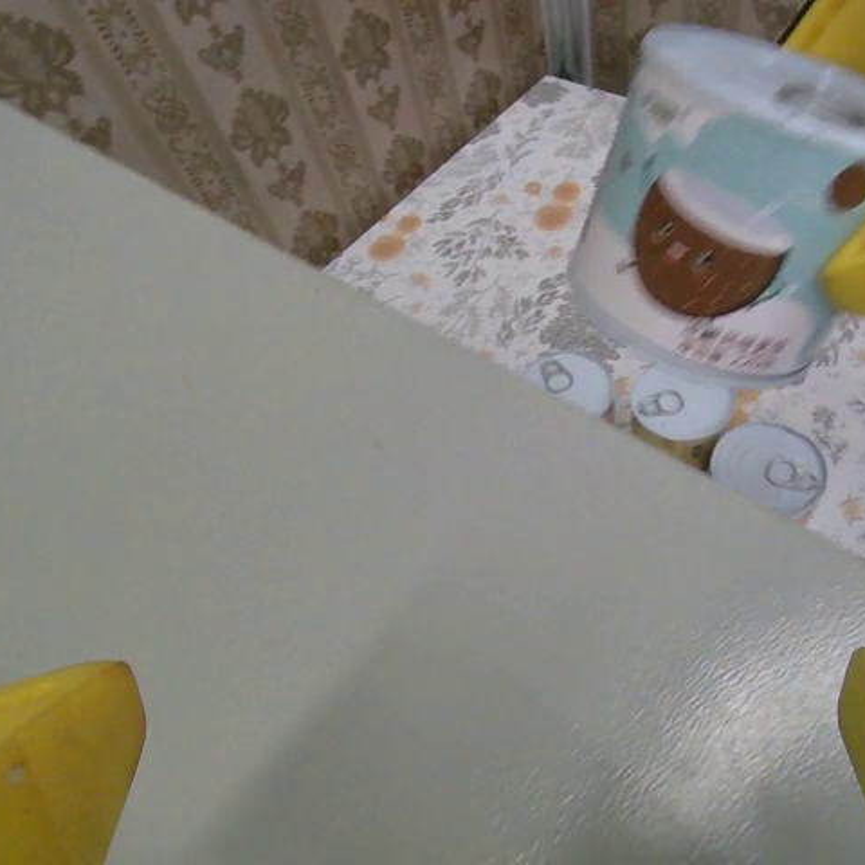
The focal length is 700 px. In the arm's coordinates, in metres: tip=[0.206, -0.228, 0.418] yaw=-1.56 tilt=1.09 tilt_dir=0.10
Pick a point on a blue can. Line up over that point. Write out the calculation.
Blue can: at (714, 217)
Spot straight below the gripper: (537, 769)
Offset right in the picture ~ 0.051 m
Offset up in the picture ~ 0.101 m
Picture right, in the arm's axes = (cos(yaw), sin(yaw)) = (cos(-1.56), sin(-1.56)) = (0.011, -1.000)
Picture up, in the arm's axes = (-sin(yaw), cos(yaw)) = (1.000, 0.011)
Move = offset right * picture right + offset up * picture up = 0.051 * (0.011, -1.000) + 0.101 * (1.000, 0.011) = (0.102, -0.050) m
Target = tip + move = (0.206, -0.228) + (0.102, -0.050) = (0.308, -0.278) m
Length of the move = sqrt(0.102**2 + (-0.050)**2) = 0.114 m
Lined up already (within 0.02 m)? 0.114 >= 0.02, so no
